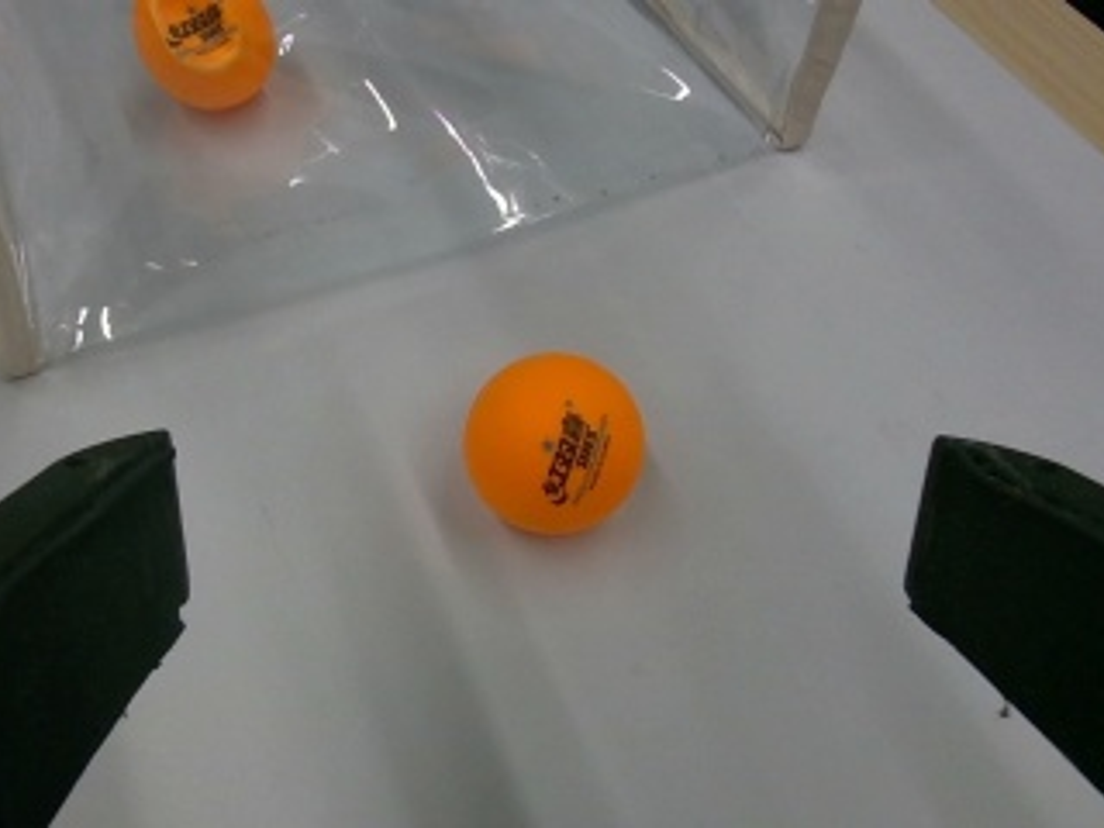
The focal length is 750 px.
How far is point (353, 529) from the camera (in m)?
0.17
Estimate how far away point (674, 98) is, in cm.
25.5
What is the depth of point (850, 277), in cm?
22.1
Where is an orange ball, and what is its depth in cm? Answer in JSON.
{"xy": [557, 426], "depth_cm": 14.9}
